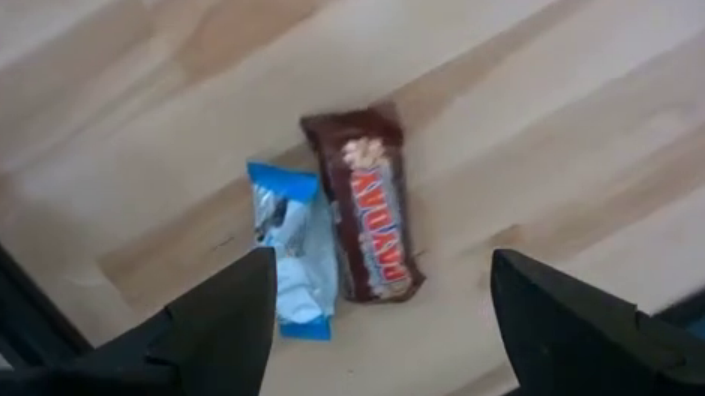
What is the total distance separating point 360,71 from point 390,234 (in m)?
0.07

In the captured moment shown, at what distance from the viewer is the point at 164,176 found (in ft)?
0.70

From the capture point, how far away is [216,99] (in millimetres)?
205

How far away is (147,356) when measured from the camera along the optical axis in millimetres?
61

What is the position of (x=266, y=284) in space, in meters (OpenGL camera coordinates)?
(-0.016, -0.016, -0.092)

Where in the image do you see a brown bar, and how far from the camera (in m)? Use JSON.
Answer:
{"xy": [365, 203], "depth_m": 0.213}

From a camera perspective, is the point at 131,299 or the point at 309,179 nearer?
the point at 309,179

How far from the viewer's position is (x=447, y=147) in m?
0.23

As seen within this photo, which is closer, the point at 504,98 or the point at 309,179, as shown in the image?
the point at 309,179

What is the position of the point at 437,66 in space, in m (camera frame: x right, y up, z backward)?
(0.037, 0.058, -0.215)

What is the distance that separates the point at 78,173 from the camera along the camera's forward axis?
207 millimetres

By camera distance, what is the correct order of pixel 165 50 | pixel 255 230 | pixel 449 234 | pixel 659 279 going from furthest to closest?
1. pixel 659 279
2. pixel 449 234
3. pixel 255 230
4. pixel 165 50

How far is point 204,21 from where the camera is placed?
0.19 metres

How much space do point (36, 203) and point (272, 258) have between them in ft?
0.54

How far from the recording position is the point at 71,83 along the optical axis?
194 millimetres

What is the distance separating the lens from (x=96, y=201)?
0.21m

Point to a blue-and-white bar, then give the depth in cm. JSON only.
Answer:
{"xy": [293, 248], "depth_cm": 21.5}

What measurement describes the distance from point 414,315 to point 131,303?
0.465 ft

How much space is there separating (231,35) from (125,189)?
8.3 cm
